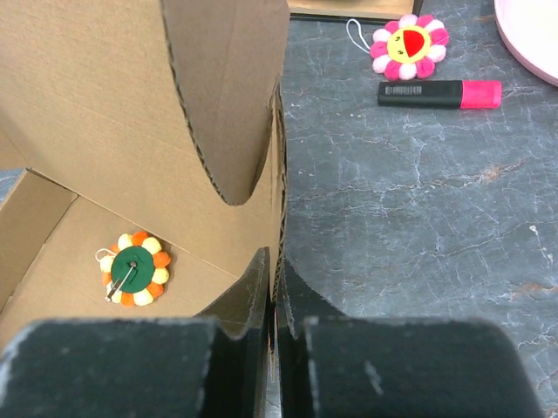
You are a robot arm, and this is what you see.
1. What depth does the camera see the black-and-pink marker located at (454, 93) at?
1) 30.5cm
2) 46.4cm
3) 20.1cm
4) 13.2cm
1) 30.5cm
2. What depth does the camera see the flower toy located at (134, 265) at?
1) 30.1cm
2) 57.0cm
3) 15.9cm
1) 30.1cm
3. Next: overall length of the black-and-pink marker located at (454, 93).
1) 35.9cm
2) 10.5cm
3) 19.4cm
2) 10.5cm
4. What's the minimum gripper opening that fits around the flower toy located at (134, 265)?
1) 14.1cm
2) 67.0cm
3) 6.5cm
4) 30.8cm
3) 6.5cm
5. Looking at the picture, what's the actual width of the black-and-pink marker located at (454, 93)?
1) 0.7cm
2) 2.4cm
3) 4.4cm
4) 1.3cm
2) 2.4cm
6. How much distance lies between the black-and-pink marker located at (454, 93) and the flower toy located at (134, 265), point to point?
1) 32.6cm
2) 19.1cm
1) 32.6cm
